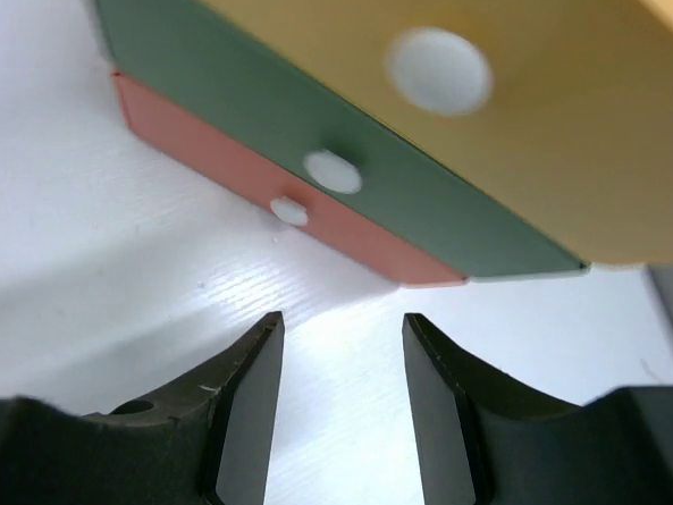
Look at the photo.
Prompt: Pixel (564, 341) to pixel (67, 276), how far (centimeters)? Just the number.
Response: 32.9

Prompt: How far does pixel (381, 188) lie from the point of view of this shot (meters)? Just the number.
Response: 0.174

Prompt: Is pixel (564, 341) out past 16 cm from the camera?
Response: Yes.

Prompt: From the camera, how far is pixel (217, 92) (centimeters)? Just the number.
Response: 15.9

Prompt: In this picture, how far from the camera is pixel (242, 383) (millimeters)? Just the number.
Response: 91

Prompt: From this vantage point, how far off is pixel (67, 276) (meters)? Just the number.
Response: 0.231

